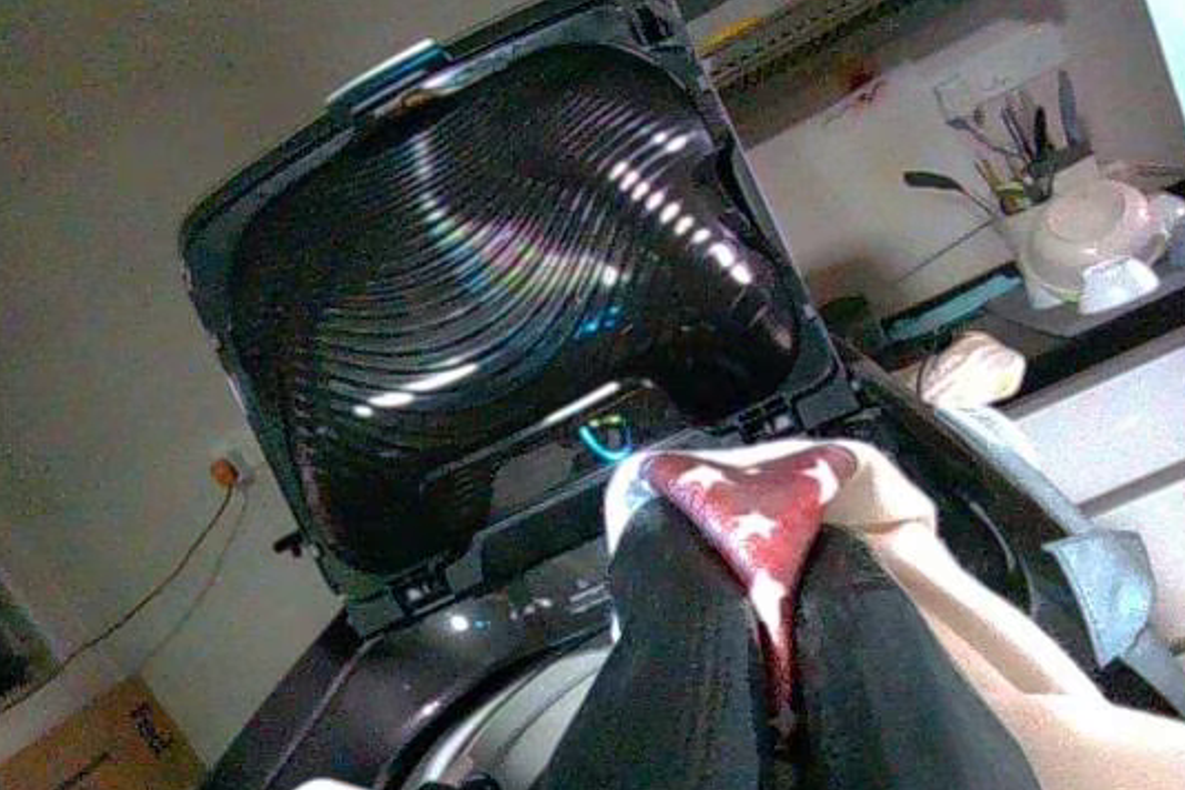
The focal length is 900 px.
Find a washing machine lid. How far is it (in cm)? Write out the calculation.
Pixel: (511, 274)
Endpoints: (248, 412), (748, 177)
Size in pixels = sqrt((748 - 248)**2 + (412 - 177)**2) = 552 px
Physical size ~ 45.7 cm
Depth = focal length * physical size / size in pixels = 900 * 45.7 / 552 = 74.5 cm
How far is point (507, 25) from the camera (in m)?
0.680
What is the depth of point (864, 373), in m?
0.679
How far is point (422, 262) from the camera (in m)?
0.701
